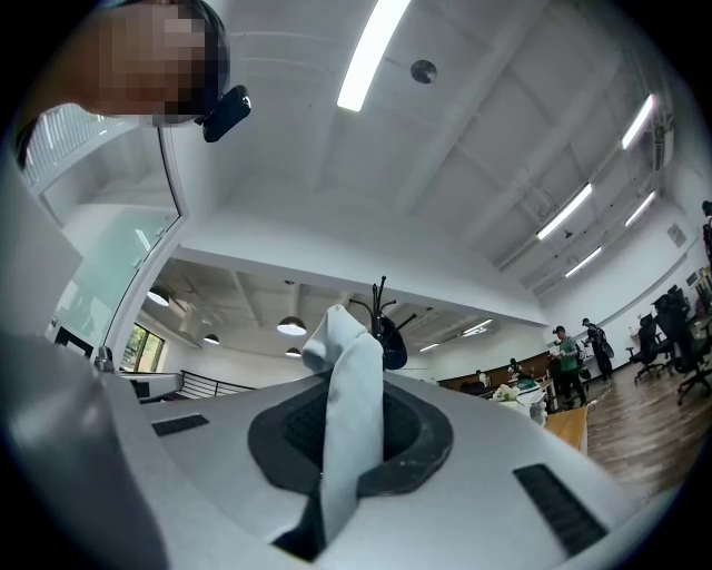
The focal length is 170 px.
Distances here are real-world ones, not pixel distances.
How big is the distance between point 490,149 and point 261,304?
6198 millimetres

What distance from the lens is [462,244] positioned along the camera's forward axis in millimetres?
3046

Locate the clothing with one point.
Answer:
(350, 412)

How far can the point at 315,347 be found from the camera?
0.101m

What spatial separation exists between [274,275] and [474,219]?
341.2 cm

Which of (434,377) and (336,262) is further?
(434,377)

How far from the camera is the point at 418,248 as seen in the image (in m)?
2.349

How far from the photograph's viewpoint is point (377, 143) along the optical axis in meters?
1.822

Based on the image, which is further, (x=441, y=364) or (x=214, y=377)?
(x=441, y=364)

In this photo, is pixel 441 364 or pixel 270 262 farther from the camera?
pixel 441 364

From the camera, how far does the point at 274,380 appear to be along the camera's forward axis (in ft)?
16.524

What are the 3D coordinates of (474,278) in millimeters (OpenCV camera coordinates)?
(2022, -104, 2539)

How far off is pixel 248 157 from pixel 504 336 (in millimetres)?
7917

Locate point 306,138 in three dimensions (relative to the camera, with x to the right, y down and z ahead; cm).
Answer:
(-61.5, -180.0, 163.5)

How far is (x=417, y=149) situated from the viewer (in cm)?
186.1

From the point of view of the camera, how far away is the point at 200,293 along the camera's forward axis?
3.794 m

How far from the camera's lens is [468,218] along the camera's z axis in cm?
265.8

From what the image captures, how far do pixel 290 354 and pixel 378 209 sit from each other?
4.631m
